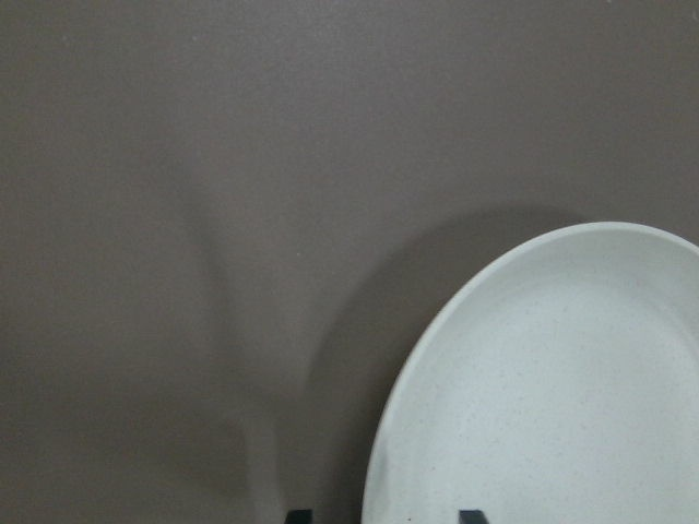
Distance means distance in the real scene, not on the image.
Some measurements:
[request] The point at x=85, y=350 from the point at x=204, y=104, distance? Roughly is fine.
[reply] 0.09 meters
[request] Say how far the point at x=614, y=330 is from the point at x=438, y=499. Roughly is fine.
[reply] 0.10 meters
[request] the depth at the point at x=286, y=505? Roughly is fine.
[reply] 0.17 meters
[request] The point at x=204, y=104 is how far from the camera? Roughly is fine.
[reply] 0.17 meters
